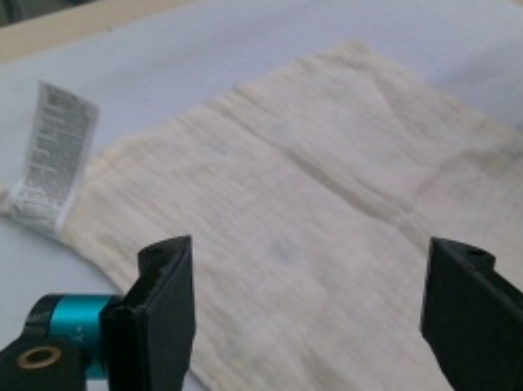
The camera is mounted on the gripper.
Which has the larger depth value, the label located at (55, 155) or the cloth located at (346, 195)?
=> The cloth
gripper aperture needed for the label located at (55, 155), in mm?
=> Approximately 28 mm
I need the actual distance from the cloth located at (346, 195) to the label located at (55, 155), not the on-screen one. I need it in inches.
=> Approximately 6.5 in
